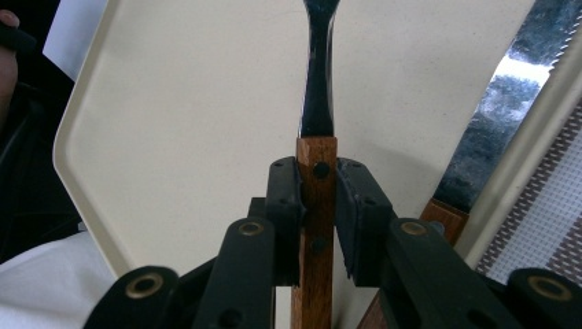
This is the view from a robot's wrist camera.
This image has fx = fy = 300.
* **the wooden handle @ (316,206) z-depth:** 91 millimeters.
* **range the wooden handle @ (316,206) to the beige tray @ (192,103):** 150 millimeters.
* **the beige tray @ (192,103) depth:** 207 millimeters.
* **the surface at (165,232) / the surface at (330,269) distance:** 152 millimeters.
